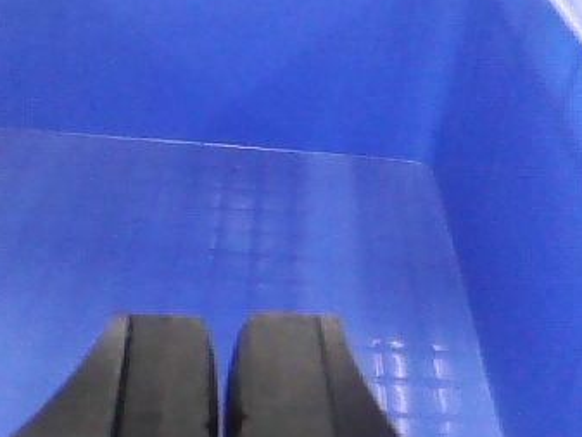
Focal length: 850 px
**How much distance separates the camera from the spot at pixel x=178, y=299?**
About 0.407 m.

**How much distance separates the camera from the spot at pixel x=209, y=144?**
About 0.528 m.

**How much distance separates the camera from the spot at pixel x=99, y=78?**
About 0.507 m.

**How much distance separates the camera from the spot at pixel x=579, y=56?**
About 0.309 m.

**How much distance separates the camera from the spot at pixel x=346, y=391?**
About 0.099 m.

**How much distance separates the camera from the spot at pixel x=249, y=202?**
About 0.479 m.

